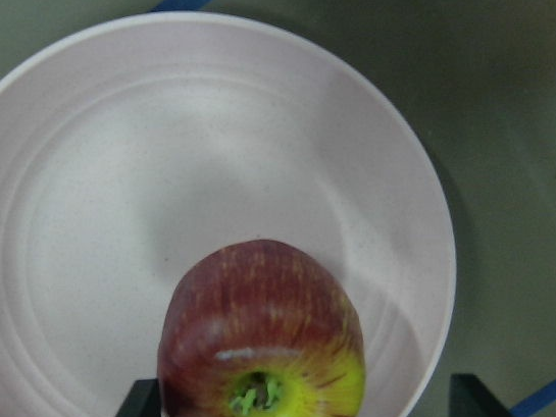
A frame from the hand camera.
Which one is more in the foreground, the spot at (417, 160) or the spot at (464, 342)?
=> the spot at (417, 160)
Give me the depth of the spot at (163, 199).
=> 7.5 inches
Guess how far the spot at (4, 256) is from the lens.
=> 7.2 inches
